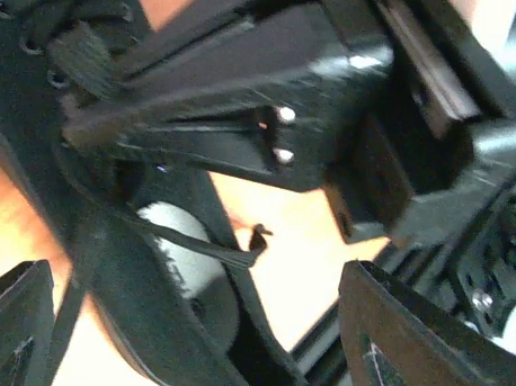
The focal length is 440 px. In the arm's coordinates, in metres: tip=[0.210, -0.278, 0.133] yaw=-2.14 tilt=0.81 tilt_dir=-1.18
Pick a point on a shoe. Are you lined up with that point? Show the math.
Shoe: pixel (32, 0)
Where the gripper would land if lowered straight down: (80, 258)
Error right in the picture ≈ -0.027 m
Error up in the picture ≈ 0.094 m
Picture right, in the arm's axes = (cos(yaw), sin(yaw)) = (cos(-2.14), sin(-2.14)) = (-0.539, -0.842)
Picture up, in the arm's axes = (-sin(yaw), cos(yaw)) = (0.842, -0.539)
Move = error right * picture right + error up * picture up = -0.027 * (-0.539, -0.842) + 0.094 * (0.842, -0.539) = (0.094, -0.028) m
Goal = tip + move = (0.210, -0.278) + (0.094, -0.028) = (0.304, -0.306) m
Length of the move = sqrt(0.094^2 + (-0.028)^2) = 0.098 m
Lined up (within 0.02 m)? 0.098 >= 0.02, so no
